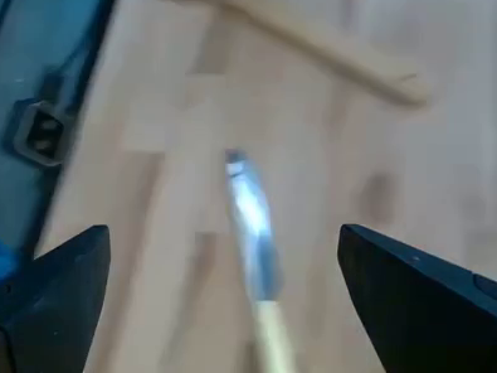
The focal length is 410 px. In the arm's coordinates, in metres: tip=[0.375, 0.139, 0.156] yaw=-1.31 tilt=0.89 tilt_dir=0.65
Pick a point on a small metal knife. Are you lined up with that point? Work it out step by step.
Small metal knife: pixel (248, 198)
Spot straight below the gripper: (323, 308)
Error right in the picture ≈ -0.040 m
Error up in the picture ≈ 0.075 m
Picture right, in the arm's axes = (cos(yaw), sin(yaw)) = (cos(-1.31), sin(-1.31)) = (0.258, -0.966)
Picture up, in the arm's axes = (-sin(yaw), cos(yaw)) = (0.966, 0.258)
Move = error right × picture right + error up × picture up = -0.040 × (0.258, -0.966) + 0.075 × (0.966, 0.258) = (0.062, 0.058) m
Target = tip + move = (0.375, 0.139) + (0.062, 0.058) = (0.437, 0.197) m
Length of the move = √(0.062² + 0.058²) = 0.085 m
Lined up (within 0.02 m)? 0.085 ≥ 0.02, so no
